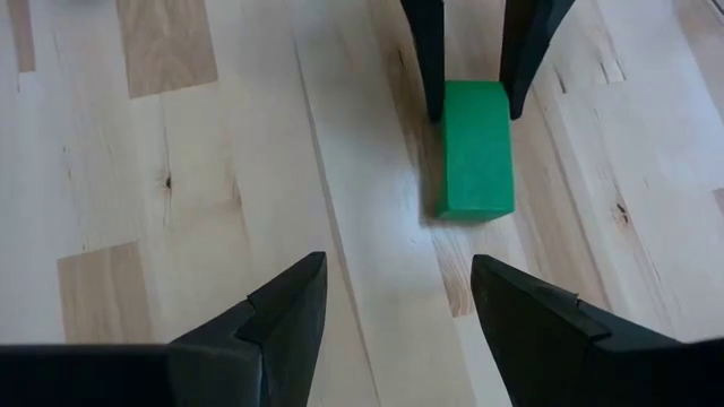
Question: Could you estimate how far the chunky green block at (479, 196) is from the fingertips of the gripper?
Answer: Approx. 6 centimetres

